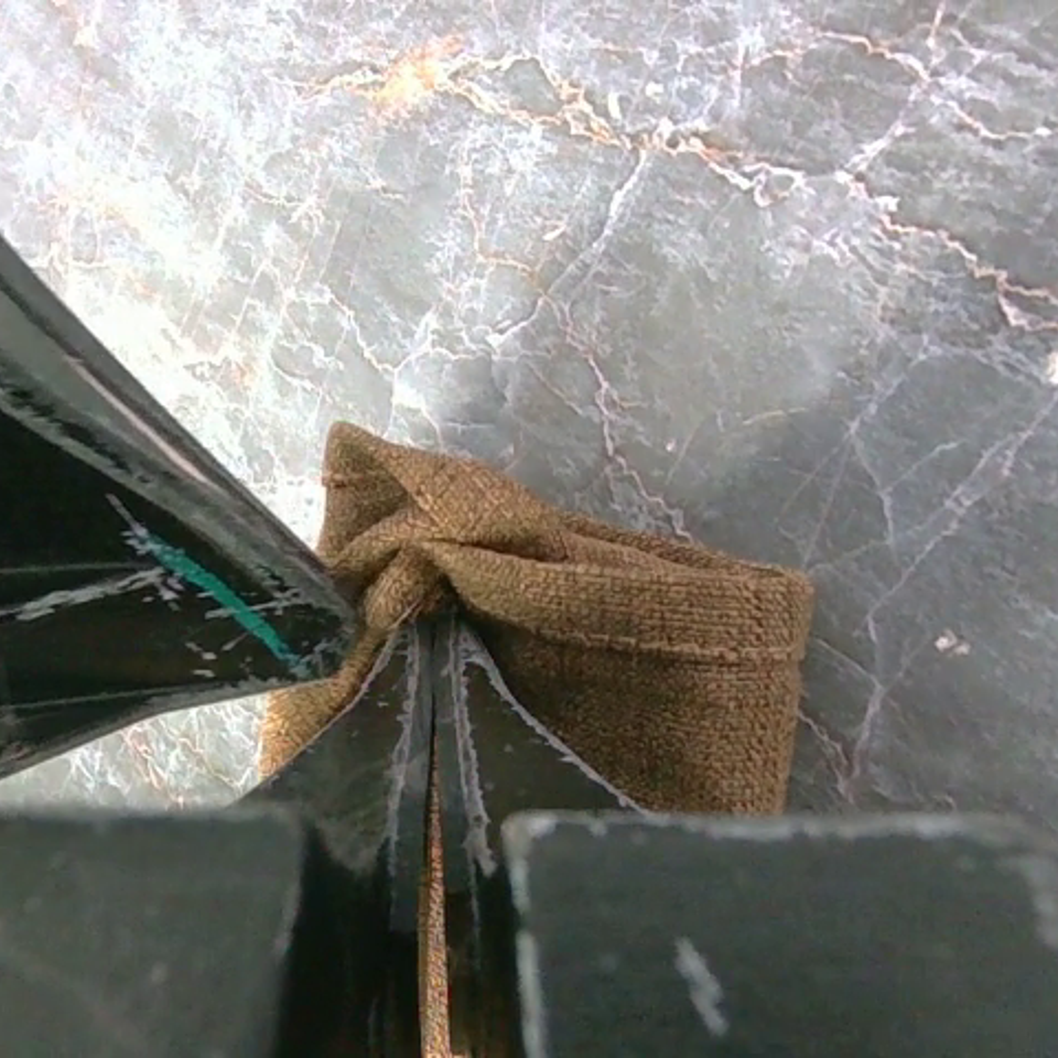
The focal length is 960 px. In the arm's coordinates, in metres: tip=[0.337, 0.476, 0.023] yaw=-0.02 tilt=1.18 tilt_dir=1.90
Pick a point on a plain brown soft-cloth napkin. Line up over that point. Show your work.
Plain brown soft-cloth napkin: at (642, 629)
Spot straight below the gripper: (436, 639)
Offset right in the image ≈ 0.041 m
Offset up in the image ≈ 0.000 m
Image right, in the arm's axes = (cos(yaw), sin(yaw)) = (cos(-0.02), sin(-0.02)) = (1.000, -0.020)
Image up, in the arm's axes = (-sin(yaw), cos(yaw)) = (0.020, 1.000)
Move = offset right × image right + offset up × image up = 0.041 × (1.000, -0.020) + 0.000 × (0.020, 1.000) = (0.041, -0.001) m
New position = tip + move = (0.337, 0.476) + (0.041, -0.001) = (0.378, 0.475) m
Length of the move = √(0.041² + (-0.001)²) = 0.041 m
Already lined up (within 0.02 m)? 0.041 ≥ 0.02, so no
